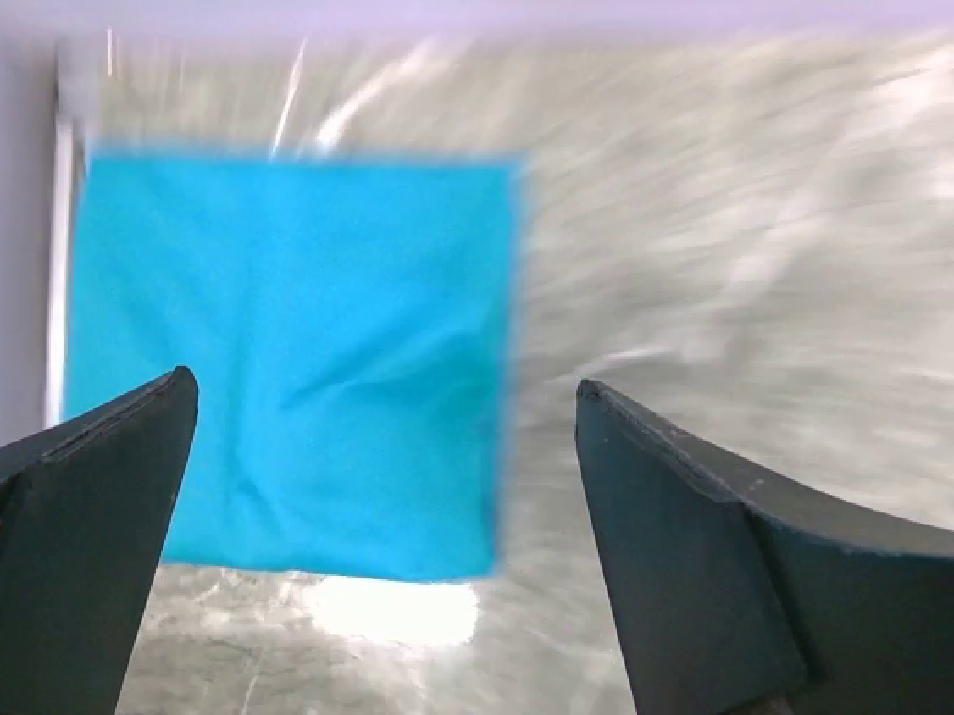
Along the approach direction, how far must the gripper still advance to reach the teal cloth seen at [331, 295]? about 138 mm
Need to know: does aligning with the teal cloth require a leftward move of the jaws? yes
